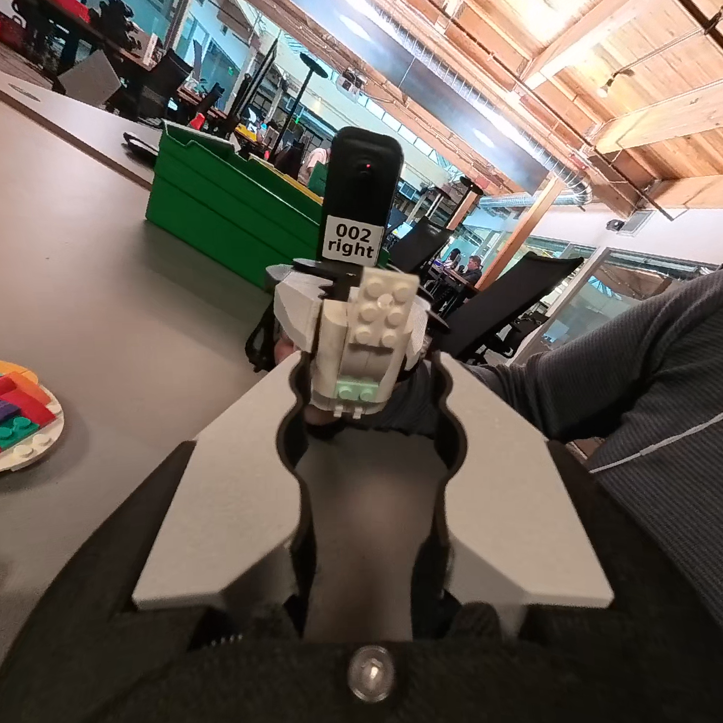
### Estimate how far from the lens the spot at (258, 368) is. Answer in a sentence.
The spot at (258, 368) has a depth from the camera of 12.5 in.

### Distance of the spot at (259, 455) from the lens? Answer in a sentence.
Seen from the camera, the spot at (259, 455) lies at a depth of 3.5 in.

### distance camera the spot at (490, 368)
Answer in a sentence.
The distance between the lens and the spot at (490, 368) is 17.6 in.

### How much further away from here is the spot at (238, 214) than the spot at (640, 595)? Answer in a sentence.
The difference in camera distance, the spot at (238, 214) minus the spot at (640, 595), is 16.3 in.

### camera to the spot at (321, 584) distance pls
Answer in a sentence.
The camera sees the spot at (321, 584) at a depth of 7.0 in.

### From the camera, how far is the spot at (1, 365)? Answer in a sentence.
The spot at (1, 365) sits 6.8 in from the camera.

### What distance is there between the spot at (640, 595) and the spot at (321, 584)? Answer in a sentence.
Taking depth into account, the spot at (640, 595) and the spot at (321, 584) are 5.9 in apart.

